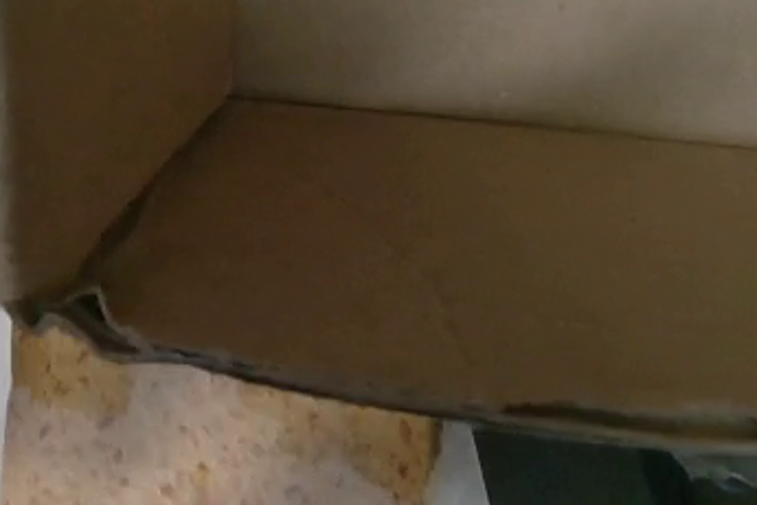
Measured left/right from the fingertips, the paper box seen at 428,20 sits 36 mm right.
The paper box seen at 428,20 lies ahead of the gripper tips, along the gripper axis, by 28 mm.
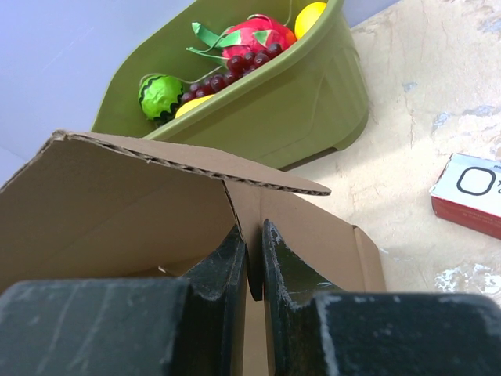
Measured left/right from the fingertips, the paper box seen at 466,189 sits 173 mm right.
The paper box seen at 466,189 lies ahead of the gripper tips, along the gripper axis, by 79 mm.
